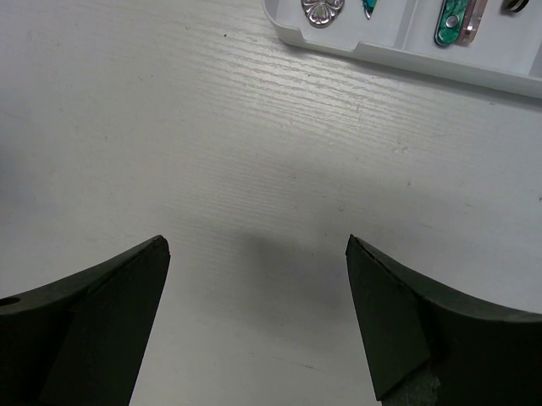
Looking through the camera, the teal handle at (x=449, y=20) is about 18.9cm away.
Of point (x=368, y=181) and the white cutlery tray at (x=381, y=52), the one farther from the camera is point (x=368, y=181).
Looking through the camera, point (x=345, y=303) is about 24.3cm away.
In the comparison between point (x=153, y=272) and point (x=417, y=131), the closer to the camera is point (x=153, y=272).
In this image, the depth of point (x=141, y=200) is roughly 25.1cm.
